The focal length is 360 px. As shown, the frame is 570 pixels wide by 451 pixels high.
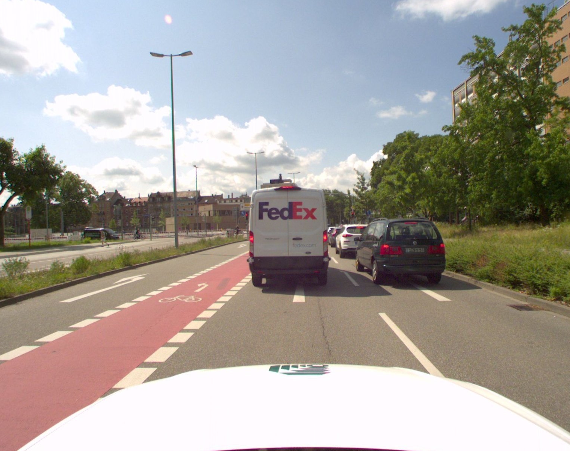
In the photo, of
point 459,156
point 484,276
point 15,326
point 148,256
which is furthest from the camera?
point 459,156

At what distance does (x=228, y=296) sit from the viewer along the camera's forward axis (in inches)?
325

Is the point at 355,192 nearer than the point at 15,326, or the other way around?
the point at 15,326

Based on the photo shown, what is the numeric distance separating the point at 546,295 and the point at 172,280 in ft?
30.5

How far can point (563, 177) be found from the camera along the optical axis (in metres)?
23.0

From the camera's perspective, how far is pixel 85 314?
672 centimetres

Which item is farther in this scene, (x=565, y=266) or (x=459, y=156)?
(x=459, y=156)

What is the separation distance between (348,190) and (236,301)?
4756cm

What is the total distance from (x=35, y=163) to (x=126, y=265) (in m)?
28.1

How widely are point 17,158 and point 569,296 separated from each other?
138 ft

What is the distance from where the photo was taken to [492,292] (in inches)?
316

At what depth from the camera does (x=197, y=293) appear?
8.70m

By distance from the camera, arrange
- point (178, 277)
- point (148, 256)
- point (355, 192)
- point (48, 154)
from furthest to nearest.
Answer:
1. point (48, 154)
2. point (355, 192)
3. point (148, 256)
4. point (178, 277)

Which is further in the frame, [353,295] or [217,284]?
[217,284]

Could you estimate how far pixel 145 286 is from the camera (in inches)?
396

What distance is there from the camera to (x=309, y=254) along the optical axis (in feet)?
28.7

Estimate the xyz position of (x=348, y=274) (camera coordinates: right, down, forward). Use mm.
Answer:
(2060, 1548, 11741)

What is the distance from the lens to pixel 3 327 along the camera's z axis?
588 cm

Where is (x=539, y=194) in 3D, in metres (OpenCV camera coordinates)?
(17.08, -2.04, 24.02)

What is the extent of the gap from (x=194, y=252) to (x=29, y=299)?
1424cm

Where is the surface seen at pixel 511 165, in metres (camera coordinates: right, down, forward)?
(17.03, -4.43, 26.89)

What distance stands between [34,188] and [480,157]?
126 feet

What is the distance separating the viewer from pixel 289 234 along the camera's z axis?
8.80 meters
